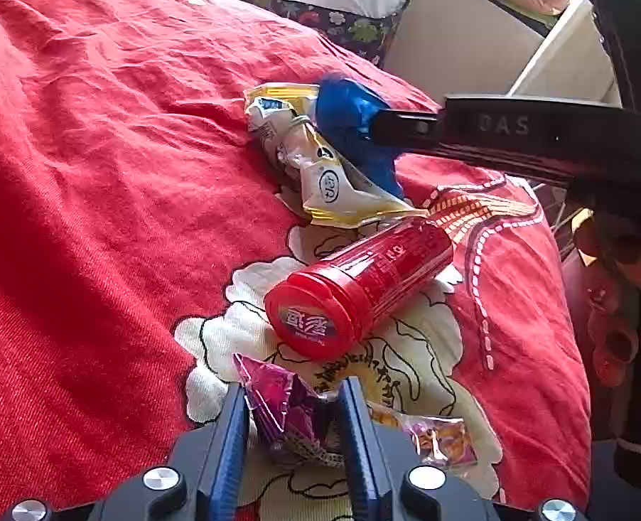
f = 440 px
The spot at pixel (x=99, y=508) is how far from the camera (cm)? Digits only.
6.5
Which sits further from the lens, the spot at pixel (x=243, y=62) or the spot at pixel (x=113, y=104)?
spot at pixel (x=243, y=62)
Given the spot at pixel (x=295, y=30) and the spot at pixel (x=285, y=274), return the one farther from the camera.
spot at pixel (x=295, y=30)
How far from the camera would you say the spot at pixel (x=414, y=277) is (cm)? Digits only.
17.2
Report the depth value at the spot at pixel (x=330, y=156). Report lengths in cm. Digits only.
19.7
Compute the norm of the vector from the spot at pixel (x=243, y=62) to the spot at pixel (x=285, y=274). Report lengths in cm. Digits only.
20.0
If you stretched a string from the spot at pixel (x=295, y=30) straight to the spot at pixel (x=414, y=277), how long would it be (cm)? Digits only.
30.4
